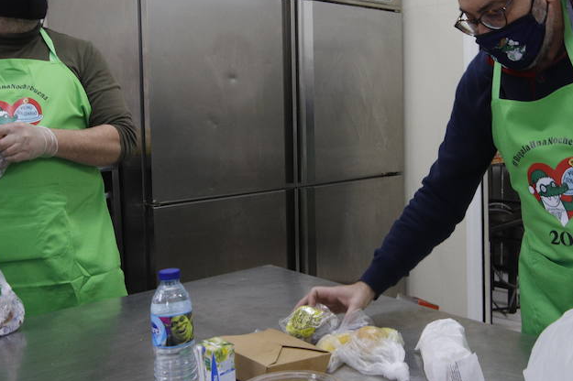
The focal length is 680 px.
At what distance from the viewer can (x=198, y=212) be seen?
3118mm

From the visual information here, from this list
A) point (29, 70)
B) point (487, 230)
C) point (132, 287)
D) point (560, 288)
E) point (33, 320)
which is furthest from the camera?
point (487, 230)

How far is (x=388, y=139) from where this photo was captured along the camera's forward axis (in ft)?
12.8

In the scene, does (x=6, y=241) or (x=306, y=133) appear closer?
(x=6, y=241)

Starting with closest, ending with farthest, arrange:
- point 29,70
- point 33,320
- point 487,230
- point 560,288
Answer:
1. point 560,288
2. point 33,320
3. point 29,70
4. point 487,230

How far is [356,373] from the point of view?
4.30 feet

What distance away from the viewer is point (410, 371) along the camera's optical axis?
130 centimetres

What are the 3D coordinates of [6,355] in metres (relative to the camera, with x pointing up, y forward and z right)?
(-0.34, 1.52, -0.57)

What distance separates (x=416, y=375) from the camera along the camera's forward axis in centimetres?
128

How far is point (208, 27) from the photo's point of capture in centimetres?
307

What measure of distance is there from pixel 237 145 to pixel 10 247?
138 centimetres

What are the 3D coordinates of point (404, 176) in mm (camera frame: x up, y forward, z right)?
(89, 4022, 721)

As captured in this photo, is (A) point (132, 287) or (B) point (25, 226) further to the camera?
(A) point (132, 287)

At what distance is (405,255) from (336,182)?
2.07 meters

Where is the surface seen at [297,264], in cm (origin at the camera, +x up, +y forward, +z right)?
(-38, 359, 7)

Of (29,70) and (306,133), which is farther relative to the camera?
(306,133)

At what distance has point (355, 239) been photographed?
3826 millimetres

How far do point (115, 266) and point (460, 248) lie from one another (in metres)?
2.15

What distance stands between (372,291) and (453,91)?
2.38m

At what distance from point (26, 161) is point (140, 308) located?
58 centimetres

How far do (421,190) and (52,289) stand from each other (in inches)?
43.8

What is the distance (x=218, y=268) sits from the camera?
3.24m

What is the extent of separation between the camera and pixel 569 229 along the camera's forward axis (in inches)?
56.5
